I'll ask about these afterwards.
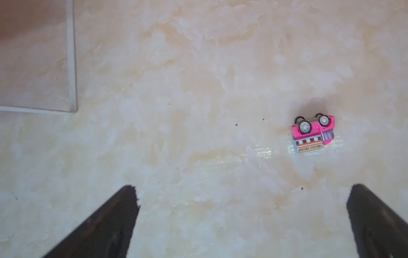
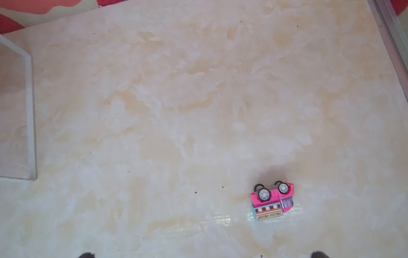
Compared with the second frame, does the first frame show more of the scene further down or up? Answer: down
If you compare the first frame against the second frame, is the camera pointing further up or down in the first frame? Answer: down
